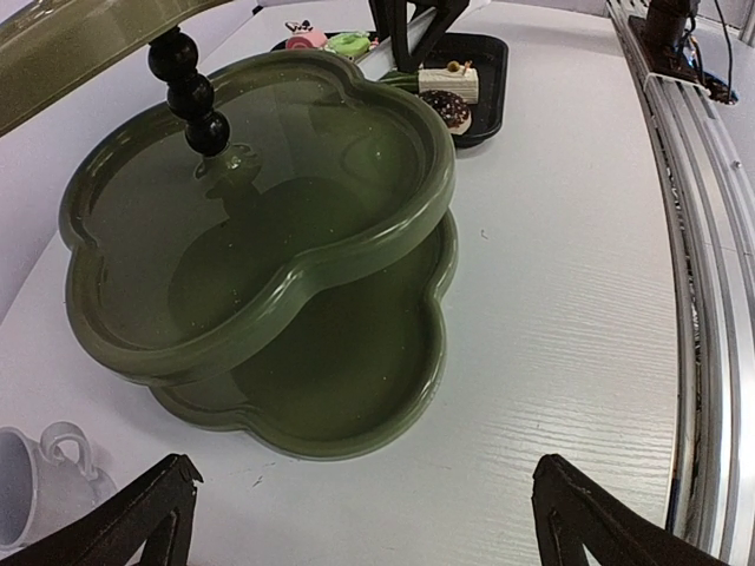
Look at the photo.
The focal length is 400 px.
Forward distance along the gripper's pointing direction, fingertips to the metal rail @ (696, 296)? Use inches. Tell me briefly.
6.3 inches more.

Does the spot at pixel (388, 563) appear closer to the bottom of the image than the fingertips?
Yes.

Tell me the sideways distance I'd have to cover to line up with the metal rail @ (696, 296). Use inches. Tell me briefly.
Roughly 10.6 inches to the right for the metal rail @ (696, 296).

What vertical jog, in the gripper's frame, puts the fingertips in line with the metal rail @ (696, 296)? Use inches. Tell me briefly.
Shift 1.4 inches down.

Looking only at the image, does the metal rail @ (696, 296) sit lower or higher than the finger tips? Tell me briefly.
In the image, the metal rail @ (696, 296) appears higher than the finger tips.

